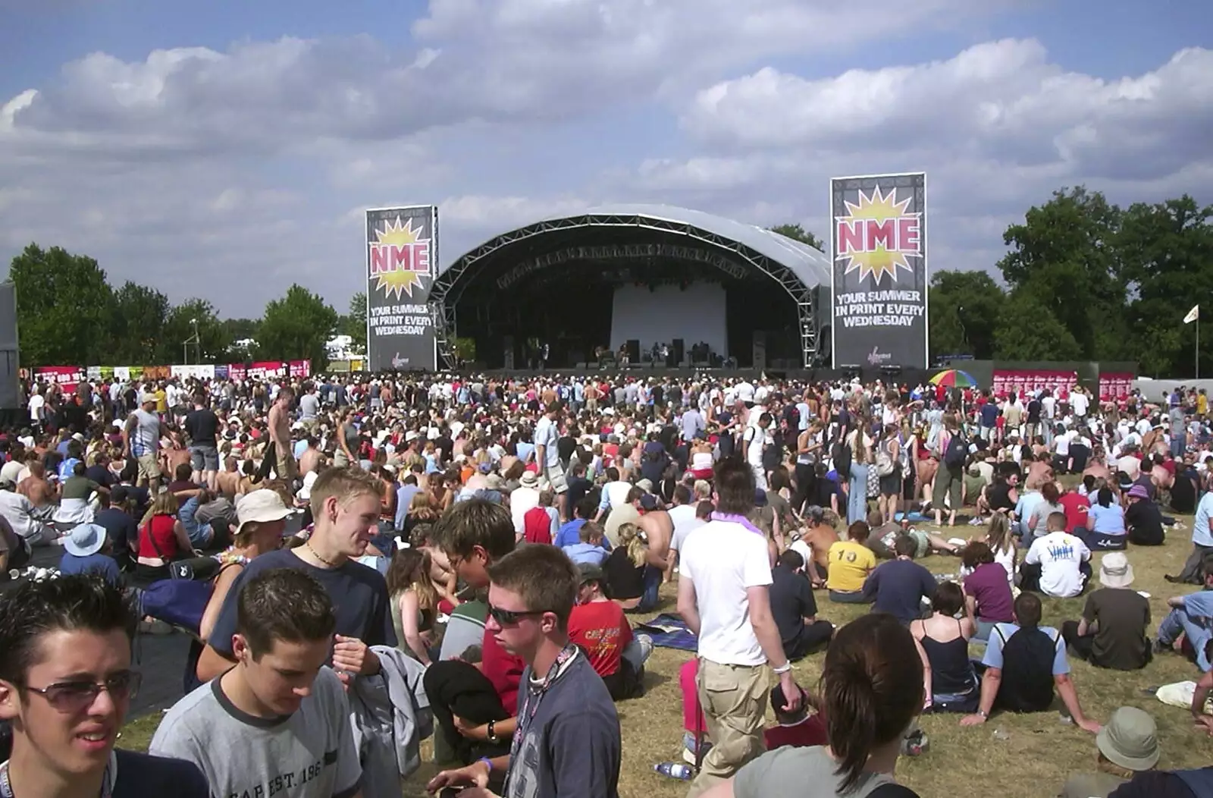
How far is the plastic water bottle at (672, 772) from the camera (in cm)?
529.3
